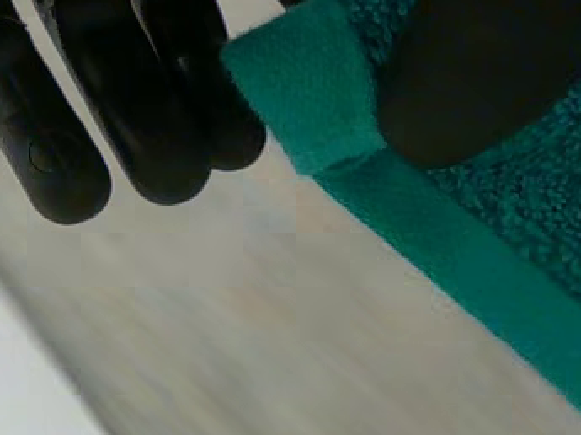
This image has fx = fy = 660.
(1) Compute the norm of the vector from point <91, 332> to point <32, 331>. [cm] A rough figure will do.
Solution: Close to 6 cm.
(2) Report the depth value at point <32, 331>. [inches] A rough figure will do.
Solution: Somewhere near 23 in.
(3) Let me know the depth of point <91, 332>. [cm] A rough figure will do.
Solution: About 57 cm.
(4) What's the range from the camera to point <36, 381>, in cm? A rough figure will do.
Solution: 57 cm from the camera.
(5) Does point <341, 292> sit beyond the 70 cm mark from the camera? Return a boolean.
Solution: False
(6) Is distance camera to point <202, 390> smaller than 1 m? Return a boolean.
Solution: True
